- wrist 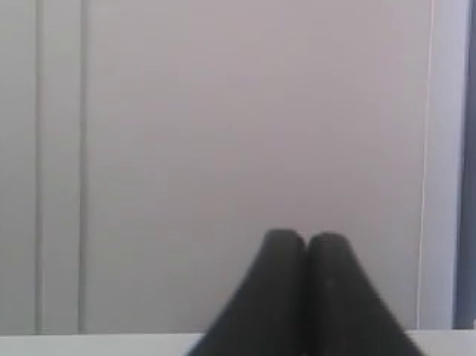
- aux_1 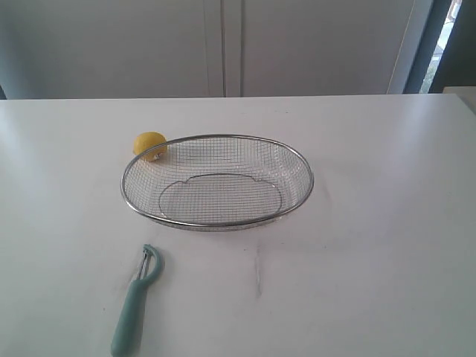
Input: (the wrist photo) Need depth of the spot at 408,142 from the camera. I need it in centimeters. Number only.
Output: 89.1
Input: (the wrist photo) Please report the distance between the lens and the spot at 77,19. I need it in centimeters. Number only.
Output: 87.5
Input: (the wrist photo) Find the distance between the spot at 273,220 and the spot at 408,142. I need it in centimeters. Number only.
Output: 19.6
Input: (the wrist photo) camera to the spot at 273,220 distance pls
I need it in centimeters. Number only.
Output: 92.2
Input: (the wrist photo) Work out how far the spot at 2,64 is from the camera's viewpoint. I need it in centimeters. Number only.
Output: 89.1
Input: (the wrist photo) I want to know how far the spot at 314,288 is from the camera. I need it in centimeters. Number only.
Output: 10.1
